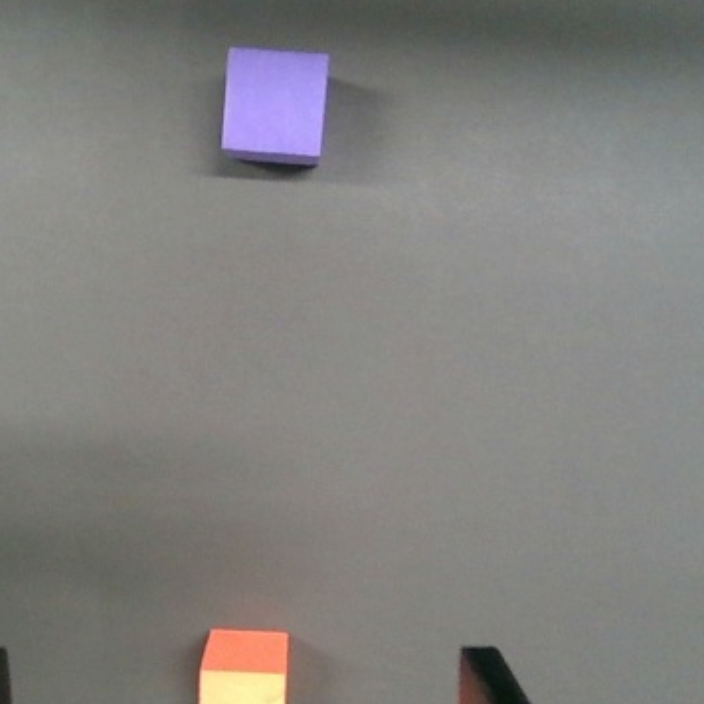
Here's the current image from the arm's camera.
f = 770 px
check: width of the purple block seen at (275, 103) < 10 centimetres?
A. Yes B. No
A

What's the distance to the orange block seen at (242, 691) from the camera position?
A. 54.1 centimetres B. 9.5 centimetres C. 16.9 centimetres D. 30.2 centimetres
A

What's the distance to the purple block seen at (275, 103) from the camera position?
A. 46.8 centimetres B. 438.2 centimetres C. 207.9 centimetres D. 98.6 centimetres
A

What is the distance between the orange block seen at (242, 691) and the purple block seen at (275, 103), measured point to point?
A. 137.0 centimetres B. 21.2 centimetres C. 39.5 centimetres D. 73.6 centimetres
C

